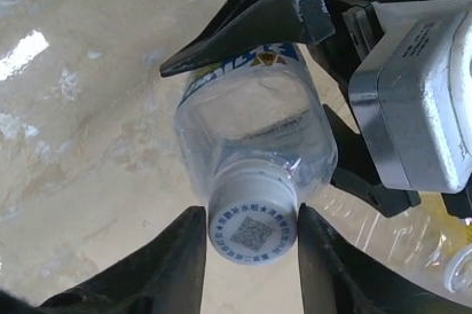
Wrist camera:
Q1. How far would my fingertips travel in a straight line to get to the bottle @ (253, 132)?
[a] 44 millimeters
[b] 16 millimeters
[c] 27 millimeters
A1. a

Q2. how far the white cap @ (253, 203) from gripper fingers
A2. 8 millimeters

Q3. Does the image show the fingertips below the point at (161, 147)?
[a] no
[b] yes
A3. b

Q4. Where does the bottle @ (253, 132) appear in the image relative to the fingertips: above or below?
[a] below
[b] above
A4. b

